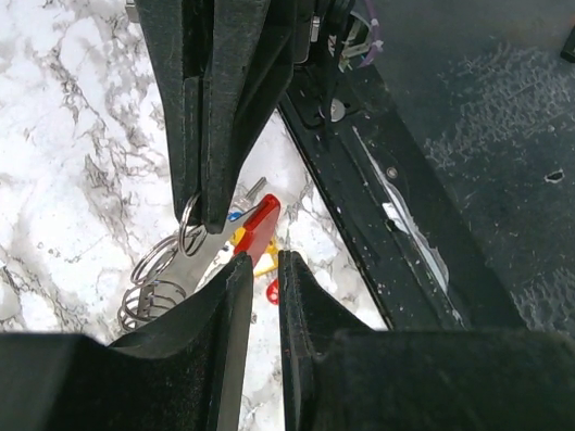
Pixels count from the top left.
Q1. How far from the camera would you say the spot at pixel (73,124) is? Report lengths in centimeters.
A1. 44

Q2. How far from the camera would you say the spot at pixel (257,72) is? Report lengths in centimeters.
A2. 15

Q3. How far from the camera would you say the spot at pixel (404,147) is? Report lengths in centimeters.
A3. 48

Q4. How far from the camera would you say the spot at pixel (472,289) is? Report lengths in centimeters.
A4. 43

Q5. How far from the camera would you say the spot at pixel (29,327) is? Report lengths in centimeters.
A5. 38

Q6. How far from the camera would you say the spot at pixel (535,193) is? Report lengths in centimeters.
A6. 48

